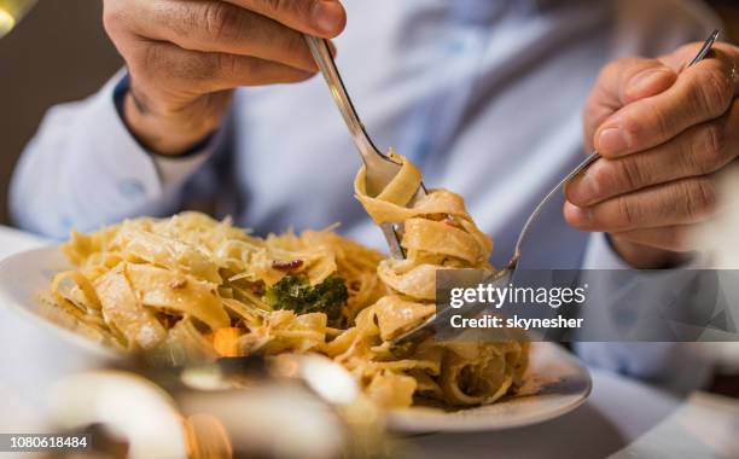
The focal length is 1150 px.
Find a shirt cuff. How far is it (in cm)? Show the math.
Position in the image: (163, 162)
Endpoints: (112, 93), (193, 172)
Span in pixels = √((193 − 112)² + (172 − 93)²) = 113 px
True span ≈ 7.1 cm
Distance from the camera = focal length × true span ÷ span in pixels = 1150 × 7.1 ÷ 113 = 72.3 cm
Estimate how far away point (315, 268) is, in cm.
52.6
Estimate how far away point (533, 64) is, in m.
0.820
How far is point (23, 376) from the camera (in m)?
0.455
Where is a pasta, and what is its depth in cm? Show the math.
Position in the image: (294, 297)
Endpoints: (54, 279), (525, 344)
Span in pixels = √((525 − 54)² + (344 − 279)²) = 475 px
True span ≈ 20.1 cm
Distance from the camera = focal length × true span ÷ span in pixels = 1150 × 20.1 ÷ 475 = 48.7 cm
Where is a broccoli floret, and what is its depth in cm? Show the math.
Position in the image: (309, 296)
Endpoints: (265, 294), (348, 297)
Span in pixels = √((348 − 265)² + (297 − 294)²) = 83 px
True span ≈ 3.7 cm
Distance from the camera = focal length × true span ÷ span in pixels = 1150 × 3.7 ÷ 83 = 51.3 cm
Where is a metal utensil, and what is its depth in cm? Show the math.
Position in the image: (519, 243)
Endpoints: (403, 342), (717, 30)
Span in pixels = √((717 − 403)² + (342 − 30)²) = 443 px
True span ≈ 17.8 cm
Distance from the camera = focal length × true span ÷ span in pixels = 1150 × 17.8 ÷ 443 = 46.2 cm
